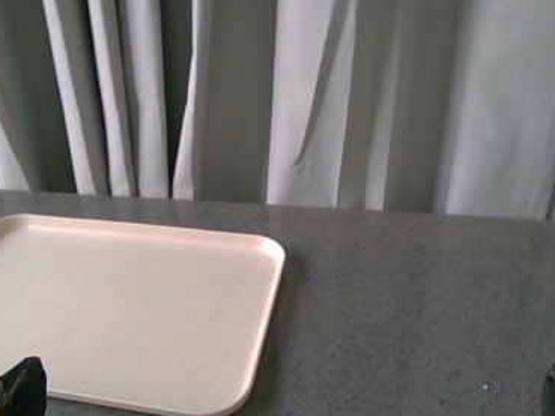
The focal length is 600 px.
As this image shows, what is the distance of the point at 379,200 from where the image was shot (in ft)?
2.087

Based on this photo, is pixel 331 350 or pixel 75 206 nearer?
pixel 331 350

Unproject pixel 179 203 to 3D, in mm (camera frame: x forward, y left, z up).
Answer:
(658, 108, 5)

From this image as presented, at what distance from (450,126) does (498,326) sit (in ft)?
0.710

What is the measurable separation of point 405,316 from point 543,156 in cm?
21.8

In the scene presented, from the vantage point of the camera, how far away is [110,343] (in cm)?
45.5

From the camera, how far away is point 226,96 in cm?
61.6

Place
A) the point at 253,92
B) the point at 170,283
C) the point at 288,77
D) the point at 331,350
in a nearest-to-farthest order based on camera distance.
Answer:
1. the point at 331,350
2. the point at 170,283
3. the point at 288,77
4. the point at 253,92

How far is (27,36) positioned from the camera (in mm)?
616

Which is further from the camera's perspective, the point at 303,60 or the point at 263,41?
the point at 263,41

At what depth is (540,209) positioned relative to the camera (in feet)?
2.012

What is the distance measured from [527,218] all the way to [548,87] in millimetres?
148

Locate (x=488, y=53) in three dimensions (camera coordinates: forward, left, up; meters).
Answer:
(0.543, -0.184, 0.135)

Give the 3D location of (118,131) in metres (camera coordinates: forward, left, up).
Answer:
(0.627, 0.168, 0.080)

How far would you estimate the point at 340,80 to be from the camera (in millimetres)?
555

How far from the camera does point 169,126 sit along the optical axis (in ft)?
2.083

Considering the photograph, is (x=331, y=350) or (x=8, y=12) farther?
(x=8, y=12)

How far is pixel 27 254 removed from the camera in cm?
56.5

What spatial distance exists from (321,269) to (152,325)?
0.534ft

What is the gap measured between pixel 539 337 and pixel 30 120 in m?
0.551

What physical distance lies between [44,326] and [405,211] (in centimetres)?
38.6

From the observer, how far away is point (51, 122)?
2.176 feet

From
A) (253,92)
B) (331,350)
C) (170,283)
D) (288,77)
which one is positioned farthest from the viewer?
(253,92)
